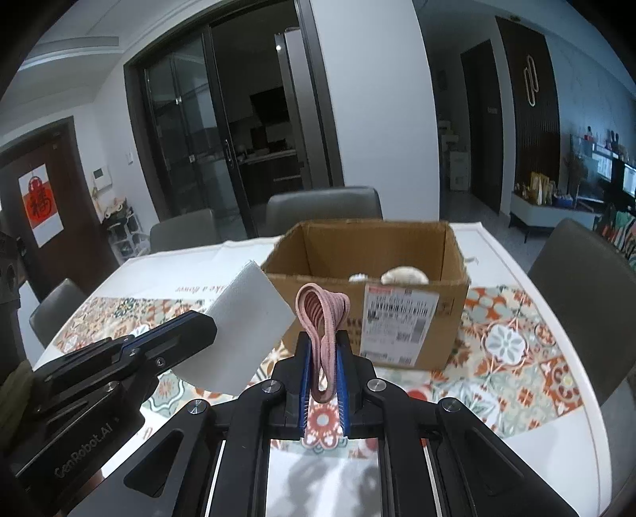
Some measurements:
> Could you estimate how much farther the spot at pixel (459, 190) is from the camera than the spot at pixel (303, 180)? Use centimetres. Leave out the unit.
128.9
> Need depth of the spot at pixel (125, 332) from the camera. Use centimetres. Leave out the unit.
44.9
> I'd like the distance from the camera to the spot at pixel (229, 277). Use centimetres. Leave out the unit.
57.4
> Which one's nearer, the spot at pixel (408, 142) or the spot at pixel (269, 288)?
spot at pixel (269, 288)
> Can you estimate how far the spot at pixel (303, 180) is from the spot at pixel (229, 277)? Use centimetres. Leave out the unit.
128.1
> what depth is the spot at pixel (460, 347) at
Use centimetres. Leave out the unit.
30.1
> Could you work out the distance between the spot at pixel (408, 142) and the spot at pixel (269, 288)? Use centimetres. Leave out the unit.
135.6
